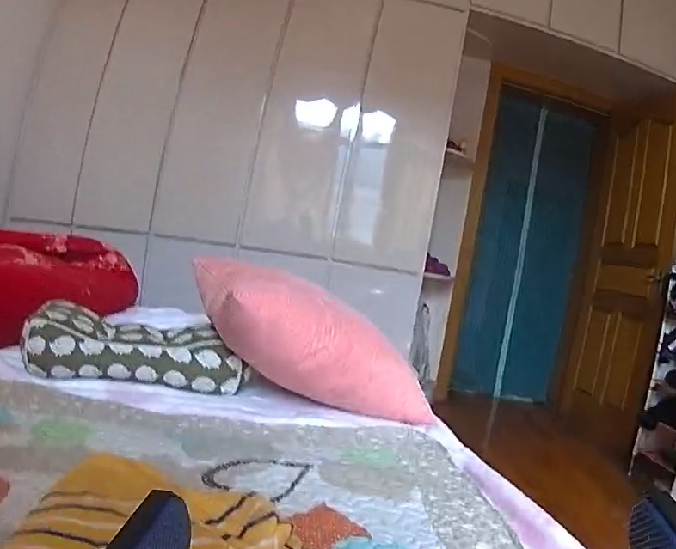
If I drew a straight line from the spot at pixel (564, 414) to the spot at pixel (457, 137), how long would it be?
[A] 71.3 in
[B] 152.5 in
[A]
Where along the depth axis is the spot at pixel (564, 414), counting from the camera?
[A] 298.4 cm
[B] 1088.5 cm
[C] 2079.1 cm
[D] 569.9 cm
[A]
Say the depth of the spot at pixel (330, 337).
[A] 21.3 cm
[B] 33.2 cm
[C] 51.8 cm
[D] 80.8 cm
[D]
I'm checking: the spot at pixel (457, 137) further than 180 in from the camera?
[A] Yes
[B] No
[B]
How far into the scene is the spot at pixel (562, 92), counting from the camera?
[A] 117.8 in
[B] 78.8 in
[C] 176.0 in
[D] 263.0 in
[A]
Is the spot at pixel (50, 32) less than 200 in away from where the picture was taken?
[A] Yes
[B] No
[A]
